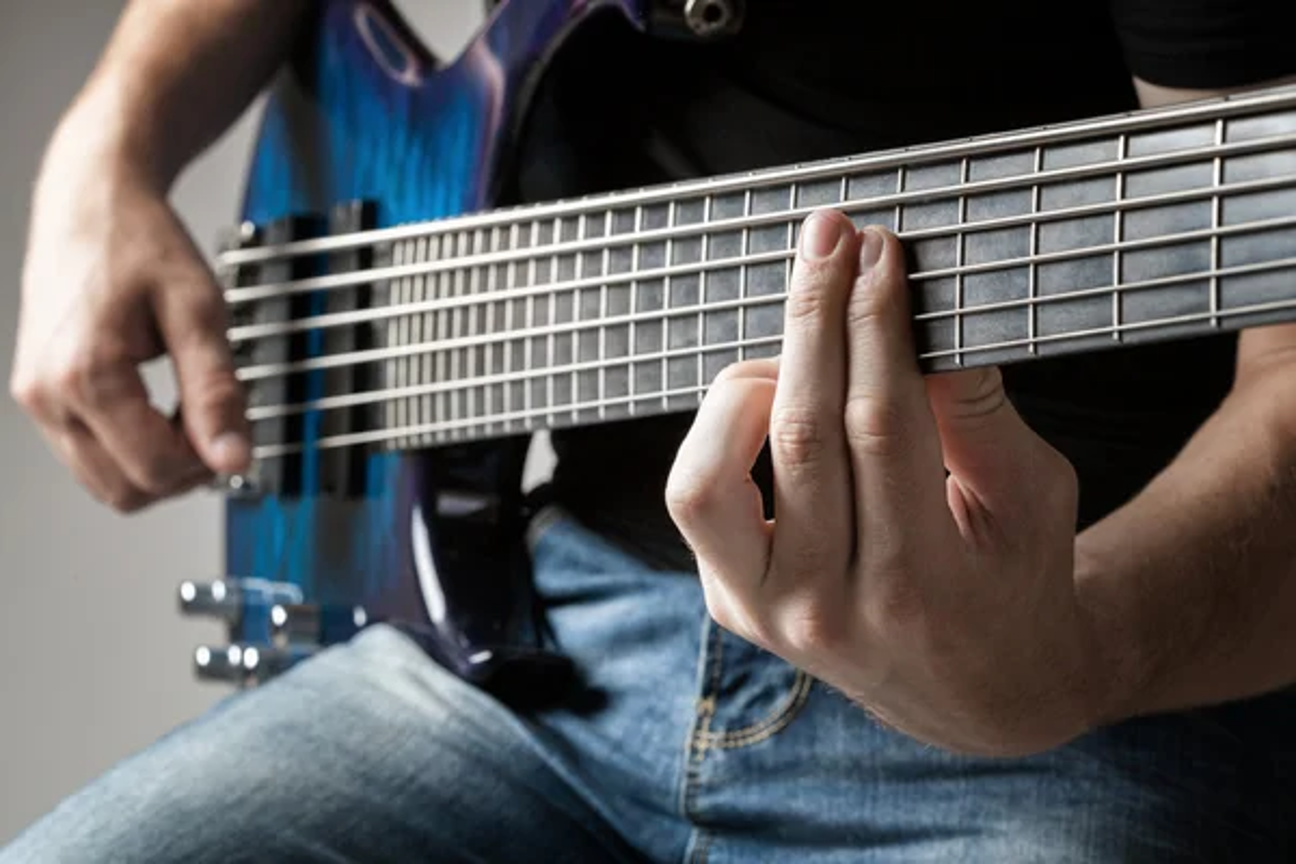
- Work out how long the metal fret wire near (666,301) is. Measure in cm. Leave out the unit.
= 6.6
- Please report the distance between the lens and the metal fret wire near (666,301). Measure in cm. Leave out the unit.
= 75.2
